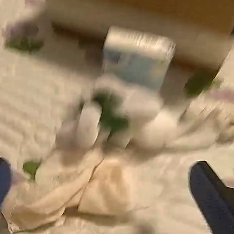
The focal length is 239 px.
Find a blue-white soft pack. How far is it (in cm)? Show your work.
Position in the image: (136, 61)
Endpoints: (104, 45), (168, 67)
Span in pixels = sqrt((168 - 104)^2 + (67 - 45)^2) = 68 px
Actual span: about 5.2 cm
Distance from the camera = focal length * actual span / span in pixels = 239 * 5.2 / 68 = 18.3 cm
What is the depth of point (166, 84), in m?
0.247
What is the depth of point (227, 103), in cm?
22.3
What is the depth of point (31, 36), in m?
0.292
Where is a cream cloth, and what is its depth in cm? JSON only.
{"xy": [78, 195], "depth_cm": 13.9}
